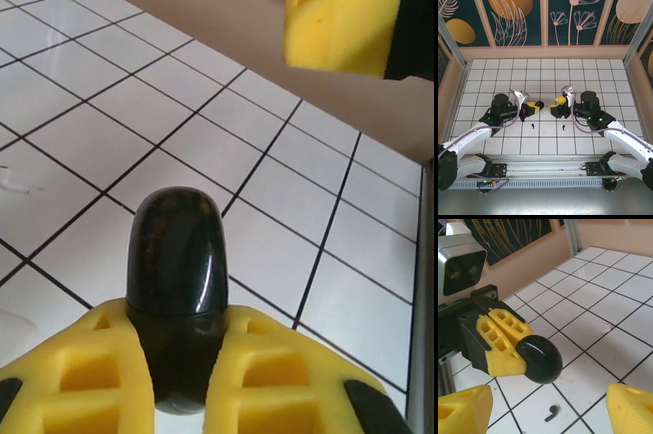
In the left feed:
Q: What's the overall length of the case at <177, 275>?
[A] 5 cm
[B] 2 cm
[C] 9 cm
A: [A]
Q: What does the case at <177, 275> measure across?
[A] 2 cm
[B] 4 cm
[C] 12 cm
[D] 7 cm
A: [A]
Q: Range to the case at <177, 275>?
[A] 8 cm
[B] 17 cm
A: [A]
